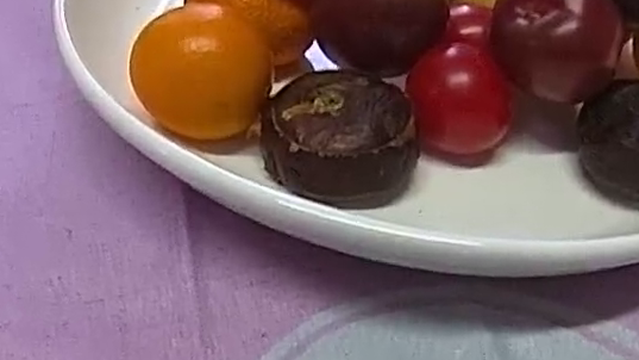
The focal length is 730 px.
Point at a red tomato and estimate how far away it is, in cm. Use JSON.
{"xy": [456, 86], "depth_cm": 18.8}
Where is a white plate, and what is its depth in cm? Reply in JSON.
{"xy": [521, 216], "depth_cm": 19.0}
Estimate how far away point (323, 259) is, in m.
0.190
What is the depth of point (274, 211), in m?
0.154
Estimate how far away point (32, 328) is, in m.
0.180
